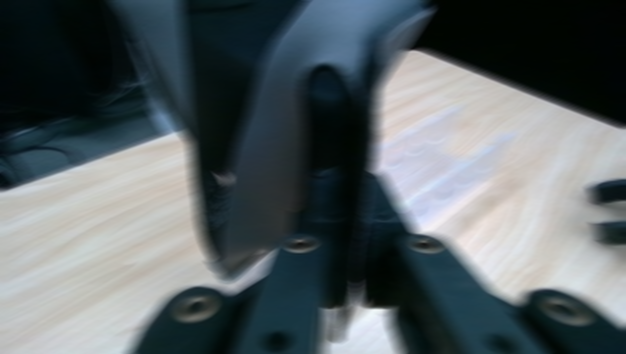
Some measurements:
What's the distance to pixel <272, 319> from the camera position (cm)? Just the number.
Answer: 5.3
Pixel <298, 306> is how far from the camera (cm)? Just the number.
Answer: 5.6
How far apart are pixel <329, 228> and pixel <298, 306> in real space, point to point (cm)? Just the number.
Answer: 2.7
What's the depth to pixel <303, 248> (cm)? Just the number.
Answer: 7.3
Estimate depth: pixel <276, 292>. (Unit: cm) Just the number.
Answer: 5.9
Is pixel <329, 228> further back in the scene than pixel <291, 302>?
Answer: Yes.
